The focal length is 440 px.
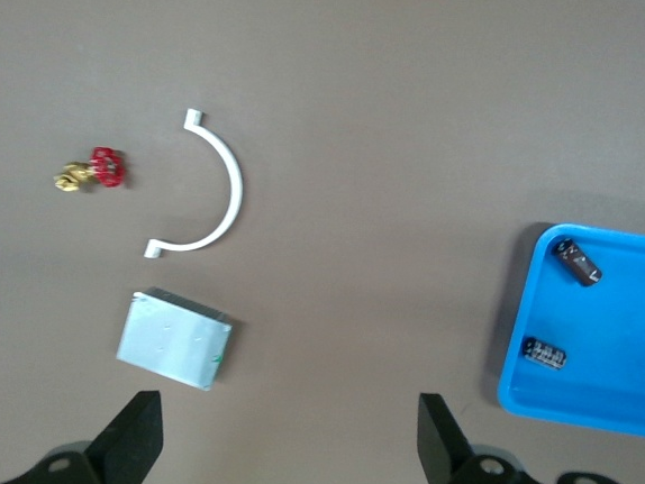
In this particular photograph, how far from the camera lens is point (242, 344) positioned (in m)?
0.598

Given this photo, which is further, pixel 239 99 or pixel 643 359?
pixel 643 359

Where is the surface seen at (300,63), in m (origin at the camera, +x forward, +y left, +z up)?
(0.542, 0.027, 0.221)

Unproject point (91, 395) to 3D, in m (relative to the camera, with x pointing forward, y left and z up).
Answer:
(0.613, 0.333, -0.222)

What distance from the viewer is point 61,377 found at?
0.610m

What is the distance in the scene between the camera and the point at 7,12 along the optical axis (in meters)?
0.536

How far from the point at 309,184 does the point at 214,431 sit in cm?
38.0

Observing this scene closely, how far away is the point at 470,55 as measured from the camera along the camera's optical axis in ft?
1.765

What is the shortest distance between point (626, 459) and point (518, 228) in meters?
0.382

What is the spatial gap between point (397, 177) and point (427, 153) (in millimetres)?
49

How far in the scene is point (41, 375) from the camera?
1.999ft

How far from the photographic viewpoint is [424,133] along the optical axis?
0.553 metres

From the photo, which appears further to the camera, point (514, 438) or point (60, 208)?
point (514, 438)

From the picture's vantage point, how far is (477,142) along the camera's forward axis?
554mm

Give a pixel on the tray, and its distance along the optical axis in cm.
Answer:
[617, 370], 59.4 cm

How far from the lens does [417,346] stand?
597 millimetres

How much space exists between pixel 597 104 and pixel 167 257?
58.3 centimetres
